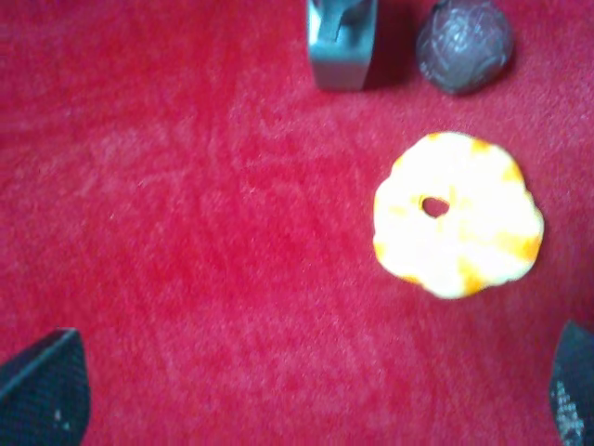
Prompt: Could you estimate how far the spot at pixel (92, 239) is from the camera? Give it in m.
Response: approx. 0.413 m

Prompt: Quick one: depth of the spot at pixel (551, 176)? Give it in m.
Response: approx. 0.394 m

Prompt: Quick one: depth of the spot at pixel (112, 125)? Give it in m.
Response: approx. 0.408 m

